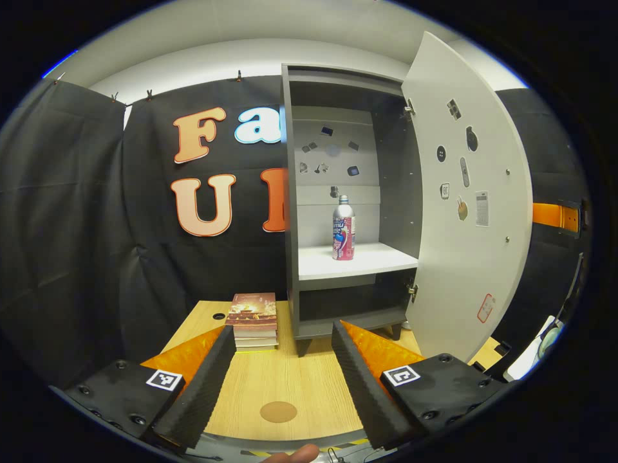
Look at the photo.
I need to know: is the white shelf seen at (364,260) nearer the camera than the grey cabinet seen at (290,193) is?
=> No.
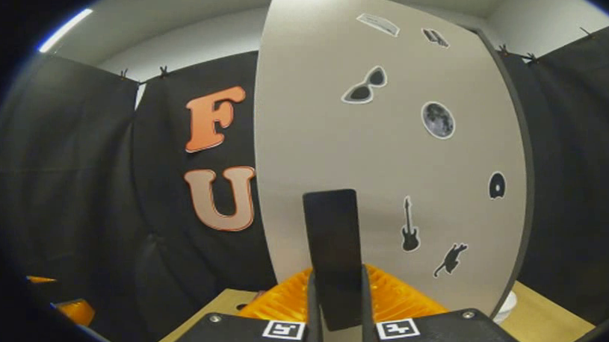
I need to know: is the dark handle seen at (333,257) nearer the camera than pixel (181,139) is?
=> Yes.
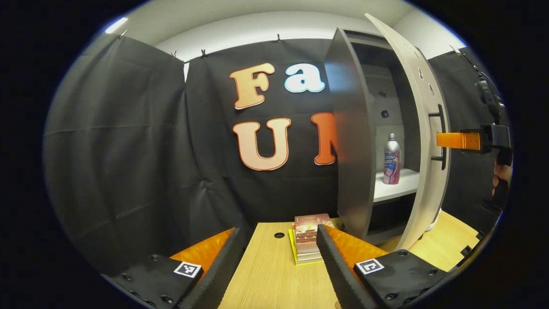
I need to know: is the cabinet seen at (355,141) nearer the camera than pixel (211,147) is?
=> Yes.
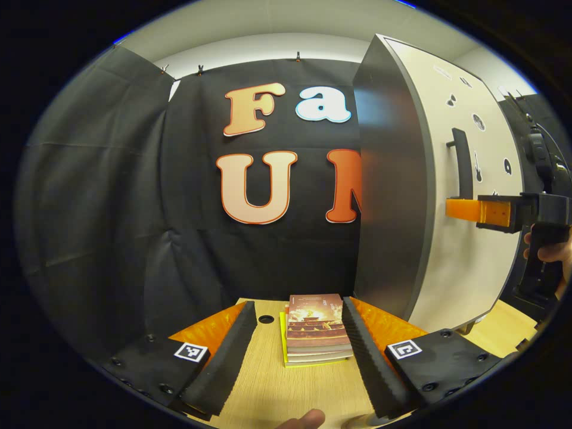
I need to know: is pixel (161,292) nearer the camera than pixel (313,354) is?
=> No.
